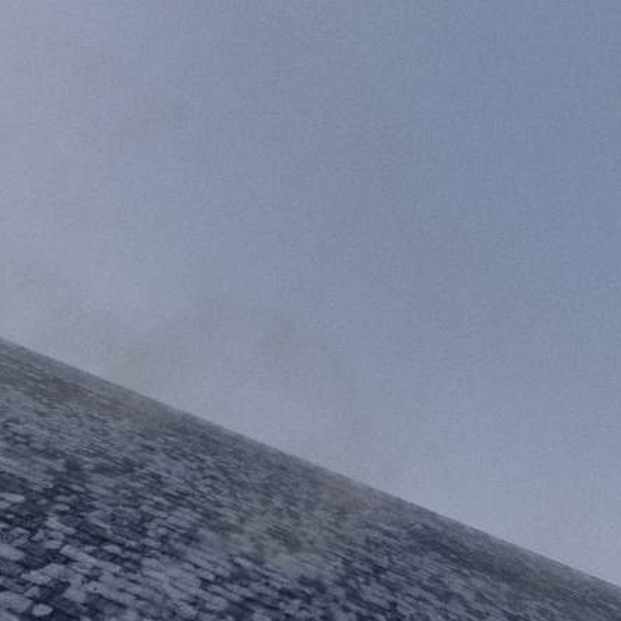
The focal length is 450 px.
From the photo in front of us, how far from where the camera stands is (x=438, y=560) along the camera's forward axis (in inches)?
299

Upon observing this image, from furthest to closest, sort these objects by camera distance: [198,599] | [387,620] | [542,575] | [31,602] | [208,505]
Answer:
1. [542,575]
2. [208,505]
3. [387,620]
4. [198,599]
5. [31,602]

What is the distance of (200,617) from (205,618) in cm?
6

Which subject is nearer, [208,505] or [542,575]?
[208,505]

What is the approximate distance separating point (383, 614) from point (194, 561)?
93.9 inches

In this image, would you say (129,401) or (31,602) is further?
(129,401)

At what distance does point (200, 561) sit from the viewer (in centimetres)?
552

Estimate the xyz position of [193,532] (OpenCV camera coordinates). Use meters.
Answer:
(-1.46, 2.80, 6.02)

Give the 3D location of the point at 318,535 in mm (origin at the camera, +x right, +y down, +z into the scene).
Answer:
(164, 3367, 7031)

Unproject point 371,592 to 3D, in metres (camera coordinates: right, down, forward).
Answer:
(0.83, 3.66, 6.09)

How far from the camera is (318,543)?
6800mm

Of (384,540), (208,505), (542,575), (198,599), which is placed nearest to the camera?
(198,599)

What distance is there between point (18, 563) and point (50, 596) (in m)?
0.53

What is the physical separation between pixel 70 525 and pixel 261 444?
14.2 ft

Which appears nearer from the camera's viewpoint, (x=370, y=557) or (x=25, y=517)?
(x=25, y=517)

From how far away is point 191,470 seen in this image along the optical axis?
299 inches

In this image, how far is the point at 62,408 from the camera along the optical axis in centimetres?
818

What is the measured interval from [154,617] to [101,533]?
1.30 metres

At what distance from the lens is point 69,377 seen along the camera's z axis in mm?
9284

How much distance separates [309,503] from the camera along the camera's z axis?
7956 mm

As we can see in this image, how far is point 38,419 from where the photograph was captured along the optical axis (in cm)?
749

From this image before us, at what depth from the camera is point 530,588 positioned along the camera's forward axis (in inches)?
306

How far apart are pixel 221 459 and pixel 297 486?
147 cm
